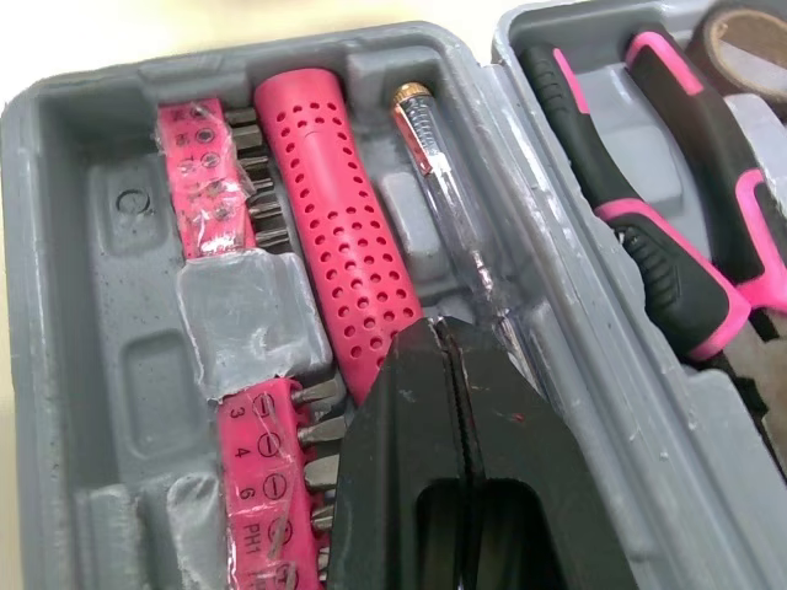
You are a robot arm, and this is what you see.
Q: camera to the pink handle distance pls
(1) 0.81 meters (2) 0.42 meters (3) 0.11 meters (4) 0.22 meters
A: (3)
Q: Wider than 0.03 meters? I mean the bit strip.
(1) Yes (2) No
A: (2)
